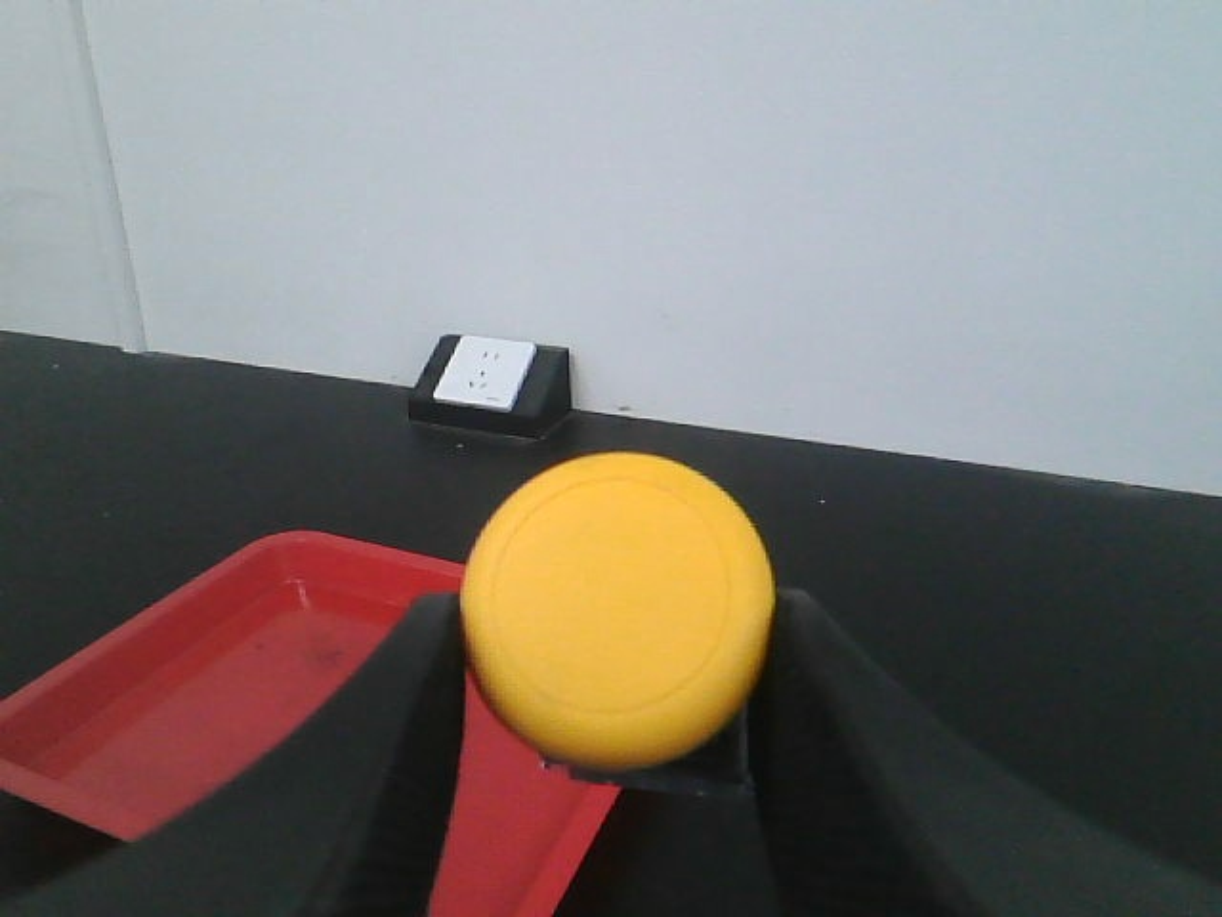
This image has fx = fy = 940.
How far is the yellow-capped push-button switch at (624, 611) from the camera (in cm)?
11.0
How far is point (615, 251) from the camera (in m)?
0.918
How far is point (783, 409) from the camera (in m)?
0.918
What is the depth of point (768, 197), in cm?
84.8
